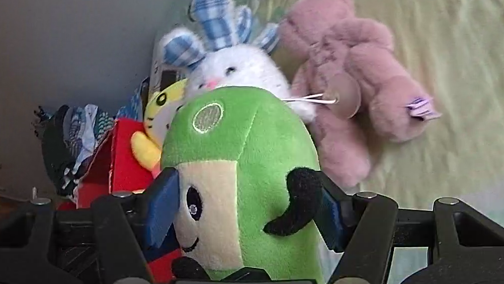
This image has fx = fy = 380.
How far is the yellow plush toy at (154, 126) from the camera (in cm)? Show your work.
Physical span ≈ 9.4 cm
Edge pixels: (141, 166), (167, 88)
Span in the image = √((167 − 141)² + (166 − 88)²) = 82 px
Depth = focal length × physical span ÷ span in the image = 380 × 9.4 ÷ 82 = 43.6 cm
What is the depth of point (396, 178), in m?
0.239
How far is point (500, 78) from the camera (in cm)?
18.5
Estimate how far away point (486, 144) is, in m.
0.185
